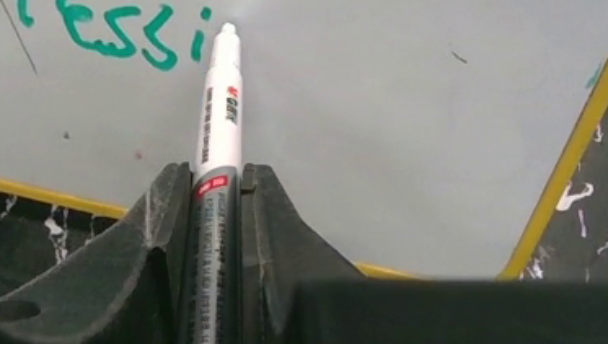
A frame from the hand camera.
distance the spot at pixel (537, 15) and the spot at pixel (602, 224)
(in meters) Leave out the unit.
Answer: 0.137
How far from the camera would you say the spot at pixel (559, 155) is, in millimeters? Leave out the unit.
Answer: 217
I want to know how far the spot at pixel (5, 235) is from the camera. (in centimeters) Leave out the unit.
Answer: 27.5
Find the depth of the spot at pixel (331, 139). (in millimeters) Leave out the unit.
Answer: 224
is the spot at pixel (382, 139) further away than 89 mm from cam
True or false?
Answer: True.
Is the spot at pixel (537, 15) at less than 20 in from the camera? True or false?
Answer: True.
